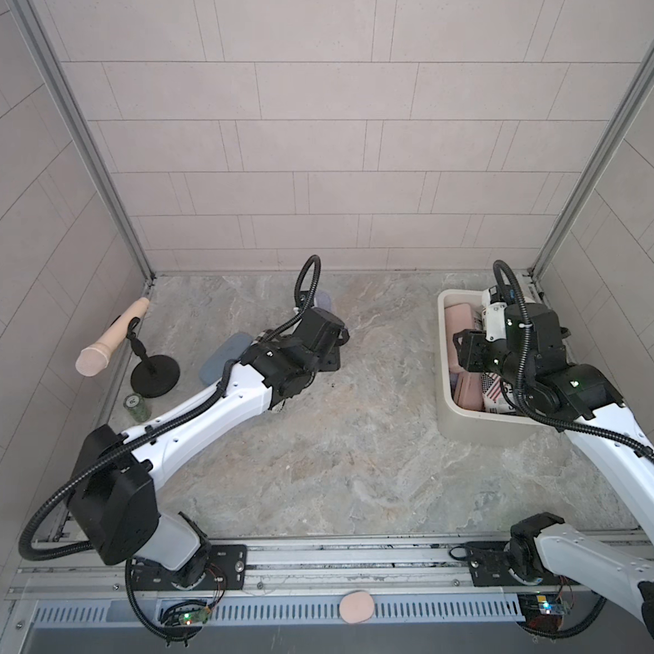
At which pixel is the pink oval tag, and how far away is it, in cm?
(356, 606), 68.4 cm
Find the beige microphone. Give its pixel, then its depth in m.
(93, 359), 0.729 m
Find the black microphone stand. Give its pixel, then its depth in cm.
(154, 376), 97.0 cm
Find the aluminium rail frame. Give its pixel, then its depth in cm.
(291, 580), 72.9 cm
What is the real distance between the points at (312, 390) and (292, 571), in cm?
36.7
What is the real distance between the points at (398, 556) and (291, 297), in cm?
67.6
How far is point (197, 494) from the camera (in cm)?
82.1
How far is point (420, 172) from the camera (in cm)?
102.4
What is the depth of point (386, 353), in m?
1.05
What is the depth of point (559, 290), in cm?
114.8
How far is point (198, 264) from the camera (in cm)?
123.5
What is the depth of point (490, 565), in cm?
74.0
